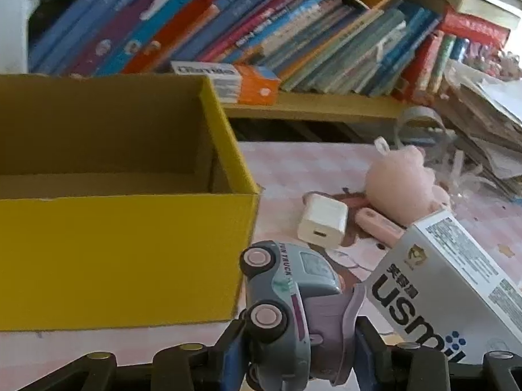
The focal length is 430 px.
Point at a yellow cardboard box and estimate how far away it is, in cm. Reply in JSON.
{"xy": [56, 203], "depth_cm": 20.7}
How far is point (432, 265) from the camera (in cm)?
19.7
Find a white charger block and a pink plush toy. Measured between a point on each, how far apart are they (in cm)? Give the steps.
White charger block: pixel (322, 226), depth ≈ 41.4 cm
Pink plush toy: pixel (401, 188), depth ≈ 46.3 cm
Gap across the image ≈ 10.0 cm
Depth gap = 46.3 - 41.4 = 4.9 cm
Straight-line distance = √(gap across the image² + depth gap²) = √(10.0² + 4.9²) = 11.1 cm
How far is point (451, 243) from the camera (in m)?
0.204
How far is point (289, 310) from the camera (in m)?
0.137
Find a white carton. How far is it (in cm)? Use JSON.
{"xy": [442, 293], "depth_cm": 19.5}
